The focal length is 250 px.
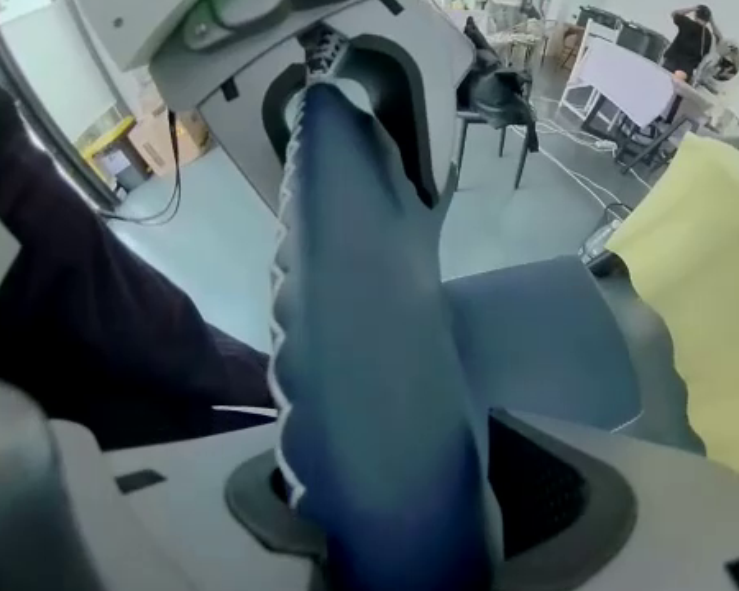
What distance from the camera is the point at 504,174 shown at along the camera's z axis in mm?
1209

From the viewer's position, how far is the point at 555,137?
1314 mm

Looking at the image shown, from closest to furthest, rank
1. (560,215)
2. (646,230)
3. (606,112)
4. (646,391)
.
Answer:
(646,230) → (646,391) → (560,215) → (606,112)

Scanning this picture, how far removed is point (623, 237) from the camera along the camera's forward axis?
514mm

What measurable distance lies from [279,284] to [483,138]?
1.833 meters

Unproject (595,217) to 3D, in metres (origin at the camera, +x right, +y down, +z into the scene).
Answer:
(1.233, -0.441, 0.978)

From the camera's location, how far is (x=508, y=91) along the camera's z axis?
60.9 cm

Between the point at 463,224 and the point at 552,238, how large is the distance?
461 millimetres

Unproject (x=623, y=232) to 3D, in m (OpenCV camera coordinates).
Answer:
(0.784, -0.201, 0.510)

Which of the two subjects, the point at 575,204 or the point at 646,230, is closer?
the point at 646,230

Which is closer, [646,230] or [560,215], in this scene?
[646,230]

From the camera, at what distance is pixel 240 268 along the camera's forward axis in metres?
1.256

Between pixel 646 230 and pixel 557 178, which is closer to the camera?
pixel 646 230

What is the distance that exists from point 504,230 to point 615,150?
1460 mm

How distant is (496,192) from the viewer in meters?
1.160

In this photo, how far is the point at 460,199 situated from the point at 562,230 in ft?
1.858

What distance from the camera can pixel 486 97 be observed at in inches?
26.07

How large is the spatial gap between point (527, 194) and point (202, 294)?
1834 millimetres

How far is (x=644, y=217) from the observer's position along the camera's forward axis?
1.354ft

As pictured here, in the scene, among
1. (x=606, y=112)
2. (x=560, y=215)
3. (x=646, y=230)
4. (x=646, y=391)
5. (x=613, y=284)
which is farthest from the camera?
(x=606, y=112)

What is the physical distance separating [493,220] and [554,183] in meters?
0.568

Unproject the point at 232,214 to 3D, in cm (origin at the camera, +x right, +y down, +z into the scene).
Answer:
(-86.8, -49.0, 147.2)

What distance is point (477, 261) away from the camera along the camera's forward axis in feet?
3.310
